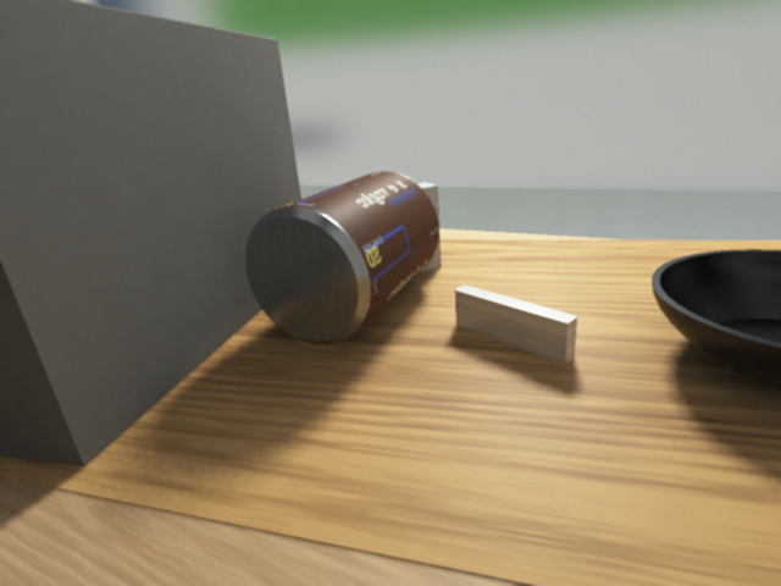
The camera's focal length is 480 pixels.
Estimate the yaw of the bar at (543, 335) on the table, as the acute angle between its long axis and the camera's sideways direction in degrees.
48
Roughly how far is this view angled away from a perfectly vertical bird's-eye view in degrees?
68
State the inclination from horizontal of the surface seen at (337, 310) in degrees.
90
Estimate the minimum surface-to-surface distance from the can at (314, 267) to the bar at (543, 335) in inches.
1.2
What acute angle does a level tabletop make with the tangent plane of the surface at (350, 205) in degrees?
29
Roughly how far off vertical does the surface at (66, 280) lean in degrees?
0
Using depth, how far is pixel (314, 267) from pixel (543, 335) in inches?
4.4
